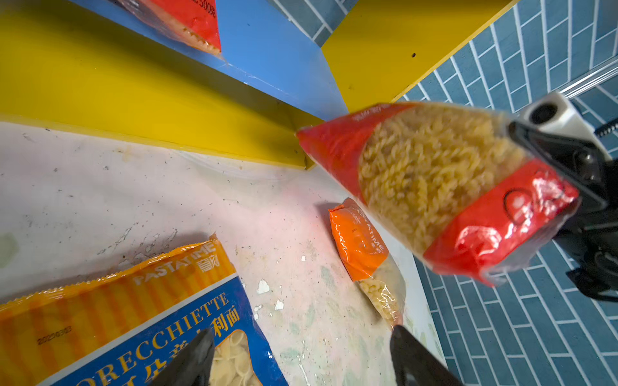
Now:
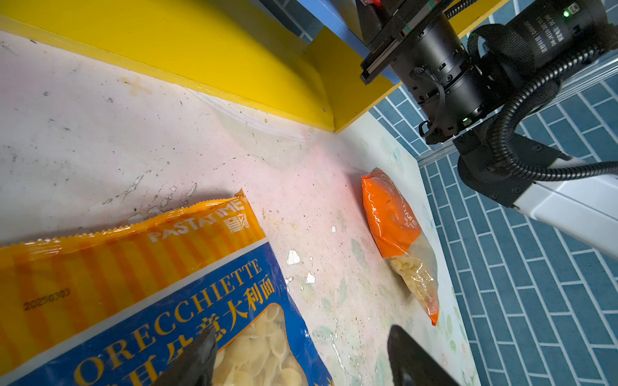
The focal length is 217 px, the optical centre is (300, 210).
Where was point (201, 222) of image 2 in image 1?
[177, 265]
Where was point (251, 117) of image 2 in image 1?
[227, 166]
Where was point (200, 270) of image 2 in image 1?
[175, 305]
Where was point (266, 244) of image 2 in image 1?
[235, 278]
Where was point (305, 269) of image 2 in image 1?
[274, 297]
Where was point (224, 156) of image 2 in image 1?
[202, 203]
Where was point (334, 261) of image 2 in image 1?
[303, 288]
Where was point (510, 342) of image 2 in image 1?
[482, 356]
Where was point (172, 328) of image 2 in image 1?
[149, 354]
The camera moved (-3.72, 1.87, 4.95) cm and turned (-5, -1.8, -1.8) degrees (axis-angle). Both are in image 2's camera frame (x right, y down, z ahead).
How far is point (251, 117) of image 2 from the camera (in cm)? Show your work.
Match in image 1: (227, 166)
Lens distortion: small, but non-square pixels can throw off triangulation
Estimated depth ≈ 29.8 cm
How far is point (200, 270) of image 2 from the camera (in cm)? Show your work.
Match in image 1: (175, 305)
Lens distortion: small, but non-square pixels can throw off triangulation
Estimated depth ≈ 15.2 cm
